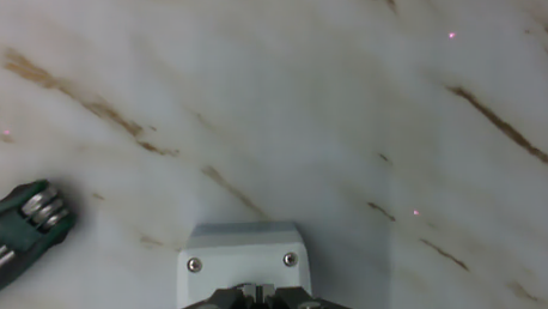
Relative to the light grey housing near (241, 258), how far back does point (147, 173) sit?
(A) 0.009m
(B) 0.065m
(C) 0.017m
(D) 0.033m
(B) 0.065m
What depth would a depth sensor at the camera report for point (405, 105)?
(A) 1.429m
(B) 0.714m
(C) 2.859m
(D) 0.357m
(D) 0.357m
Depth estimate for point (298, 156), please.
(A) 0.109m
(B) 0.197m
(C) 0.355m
(C) 0.355m
